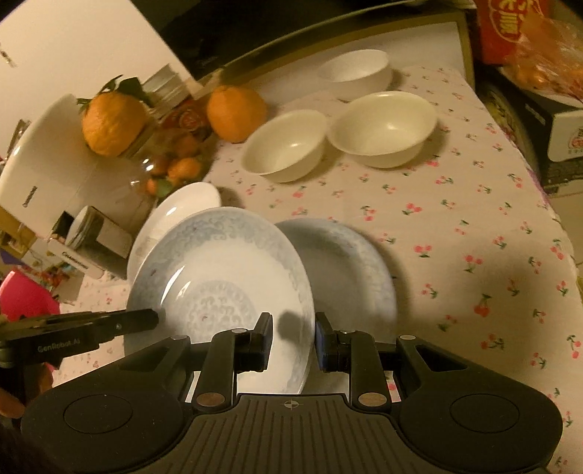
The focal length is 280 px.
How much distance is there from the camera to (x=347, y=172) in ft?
0.96

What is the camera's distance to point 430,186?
0.24 metres

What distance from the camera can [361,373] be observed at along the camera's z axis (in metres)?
0.07

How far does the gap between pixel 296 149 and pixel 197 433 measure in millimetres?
344

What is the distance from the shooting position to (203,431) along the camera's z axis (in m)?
0.04

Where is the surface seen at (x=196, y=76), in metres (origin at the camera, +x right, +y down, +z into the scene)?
(-0.155, -0.265, 0.380)

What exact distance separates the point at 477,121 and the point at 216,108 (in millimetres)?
364

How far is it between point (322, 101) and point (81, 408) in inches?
17.97

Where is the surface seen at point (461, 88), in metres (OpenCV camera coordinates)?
(0.230, -0.207, 0.286)

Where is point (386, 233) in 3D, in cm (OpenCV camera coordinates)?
(8.3, -0.4, 23.3)

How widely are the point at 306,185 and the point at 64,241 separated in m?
0.38

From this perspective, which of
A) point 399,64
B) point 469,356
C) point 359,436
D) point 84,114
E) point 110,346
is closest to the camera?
point 359,436

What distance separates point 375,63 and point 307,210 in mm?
272

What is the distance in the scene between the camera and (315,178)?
0.31 m

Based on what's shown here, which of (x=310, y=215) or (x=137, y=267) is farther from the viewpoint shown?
(x=137, y=267)

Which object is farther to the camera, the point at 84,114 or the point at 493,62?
the point at 493,62

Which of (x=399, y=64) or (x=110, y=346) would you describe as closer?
(x=110, y=346)

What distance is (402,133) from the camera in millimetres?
287

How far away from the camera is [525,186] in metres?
0.18

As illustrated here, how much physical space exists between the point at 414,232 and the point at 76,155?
0.48 metres

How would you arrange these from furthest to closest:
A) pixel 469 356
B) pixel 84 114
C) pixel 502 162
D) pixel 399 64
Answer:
1. pixel 399 64
2. pixel 84 114
3. pixel 502 162
4. pixel 469 356

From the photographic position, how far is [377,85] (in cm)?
32.4

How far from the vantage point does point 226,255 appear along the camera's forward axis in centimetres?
18.6
